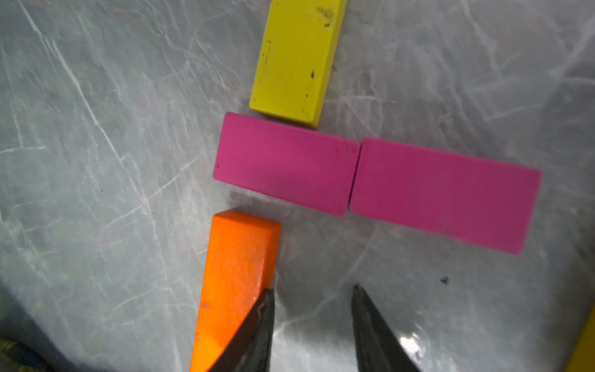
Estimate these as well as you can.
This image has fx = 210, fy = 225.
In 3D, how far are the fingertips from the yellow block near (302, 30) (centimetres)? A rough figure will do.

11 centimetres

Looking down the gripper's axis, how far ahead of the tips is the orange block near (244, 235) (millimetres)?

8 millimetres

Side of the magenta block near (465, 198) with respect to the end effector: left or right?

right

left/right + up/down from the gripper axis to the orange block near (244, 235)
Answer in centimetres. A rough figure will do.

3 centimetres left and 3 centimetres up

